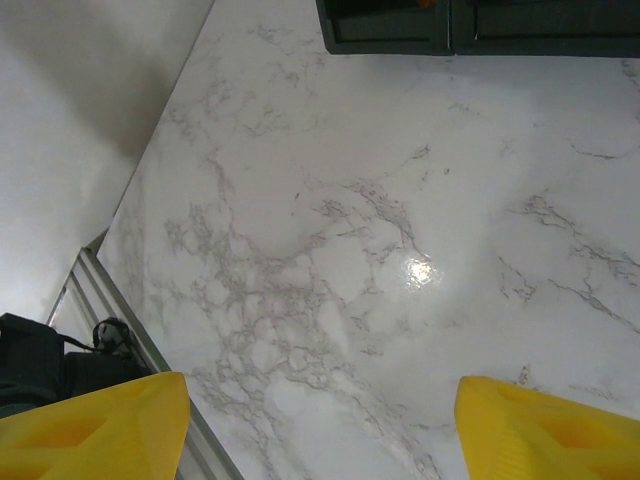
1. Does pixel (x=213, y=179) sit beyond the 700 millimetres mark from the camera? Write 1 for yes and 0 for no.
0
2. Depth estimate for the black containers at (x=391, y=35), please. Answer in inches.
10.8 inches or so.
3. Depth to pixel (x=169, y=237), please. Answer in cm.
I'd say 47.1 centimetres.
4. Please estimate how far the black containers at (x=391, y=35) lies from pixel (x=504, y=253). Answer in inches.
About 6.7 inches.
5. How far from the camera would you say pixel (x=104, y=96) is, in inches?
The camera is 23.5 inches from pixel (x=104, y=96).
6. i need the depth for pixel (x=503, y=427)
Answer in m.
Estimated at 0.070 metres.
